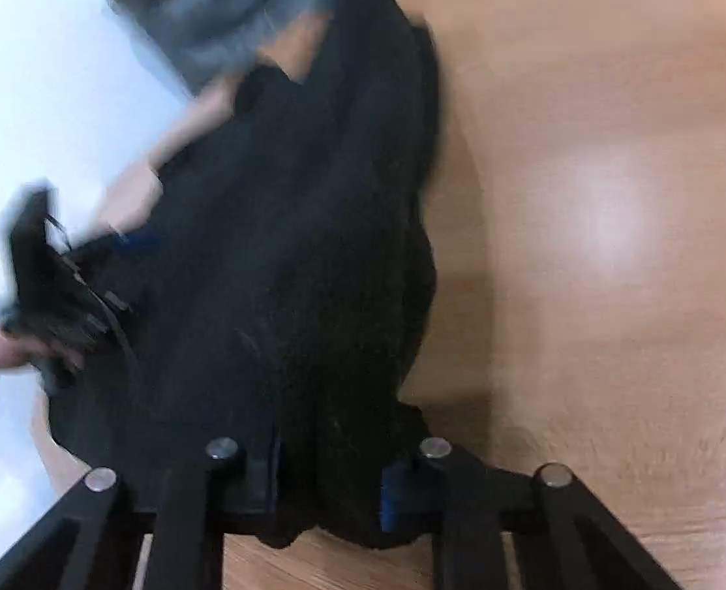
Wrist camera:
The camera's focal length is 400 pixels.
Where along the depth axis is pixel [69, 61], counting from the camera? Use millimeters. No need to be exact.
~797 millimeters

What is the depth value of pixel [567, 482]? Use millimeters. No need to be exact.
~70 millimeters

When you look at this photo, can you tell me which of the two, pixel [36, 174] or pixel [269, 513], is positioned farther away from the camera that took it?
pixel [36, 174]

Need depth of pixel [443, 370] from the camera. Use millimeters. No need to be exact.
~156 millimeters

